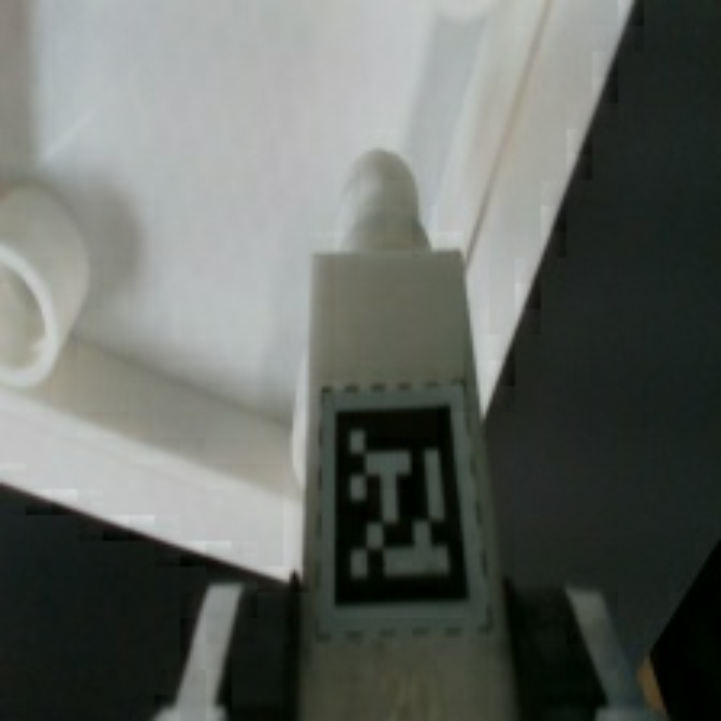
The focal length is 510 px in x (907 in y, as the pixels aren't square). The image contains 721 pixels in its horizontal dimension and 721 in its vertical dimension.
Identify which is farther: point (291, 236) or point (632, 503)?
point (632, 503)

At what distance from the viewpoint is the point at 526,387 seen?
0.706 feet

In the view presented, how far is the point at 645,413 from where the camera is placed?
0.720ft

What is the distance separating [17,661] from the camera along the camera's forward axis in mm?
266

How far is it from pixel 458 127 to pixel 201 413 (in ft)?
0.39

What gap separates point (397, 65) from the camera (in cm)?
16.8

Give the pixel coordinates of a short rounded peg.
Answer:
(381, 201)

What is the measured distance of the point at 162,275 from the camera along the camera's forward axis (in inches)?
7.54

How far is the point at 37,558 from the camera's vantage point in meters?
0.24

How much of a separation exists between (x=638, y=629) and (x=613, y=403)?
0.304 ft

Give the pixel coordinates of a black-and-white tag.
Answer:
(403, 503)

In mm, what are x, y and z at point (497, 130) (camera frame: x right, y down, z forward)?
(41, -39, 157)

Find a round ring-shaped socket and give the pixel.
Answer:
(40,278)

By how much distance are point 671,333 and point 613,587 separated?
8.7 centimetres

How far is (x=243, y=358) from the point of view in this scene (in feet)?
0.67

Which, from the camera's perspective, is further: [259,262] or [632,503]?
[632,503]

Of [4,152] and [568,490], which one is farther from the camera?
[568,490]

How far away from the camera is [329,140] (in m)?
0.18

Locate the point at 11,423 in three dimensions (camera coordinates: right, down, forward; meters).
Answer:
(-0.126, 0.014, 0.182)

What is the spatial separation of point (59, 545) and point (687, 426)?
0.934 ft
